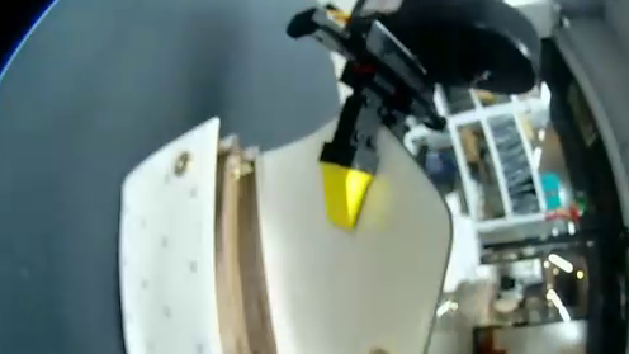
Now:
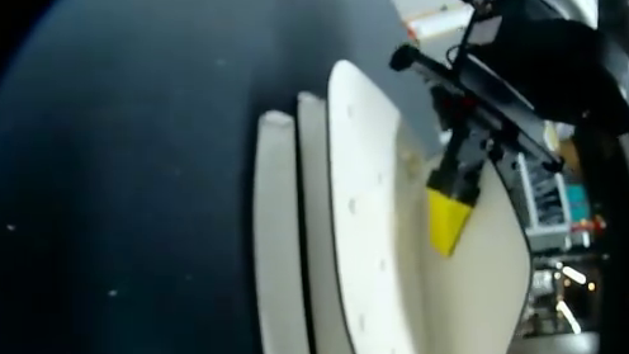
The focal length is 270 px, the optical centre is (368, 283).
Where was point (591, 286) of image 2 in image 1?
[579, 274]
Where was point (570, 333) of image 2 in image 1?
[559, 321]
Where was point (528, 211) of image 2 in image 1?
[502, 201]
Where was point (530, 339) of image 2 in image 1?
[518, 328]
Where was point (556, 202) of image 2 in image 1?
[531, 191]
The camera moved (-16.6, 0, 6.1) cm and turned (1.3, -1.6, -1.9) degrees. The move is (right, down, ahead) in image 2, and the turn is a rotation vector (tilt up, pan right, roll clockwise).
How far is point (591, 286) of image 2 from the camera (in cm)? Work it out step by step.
Same point in image 1: (579, 274)
Lens distortion: too large to triangulate
Depth by eye ≈ 315.0 cm
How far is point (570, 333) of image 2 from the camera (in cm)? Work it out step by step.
Same point in image 1: (559, 321)
Lens distortion: too large to triangulate
Depth by eye ≈ 339.0 cm
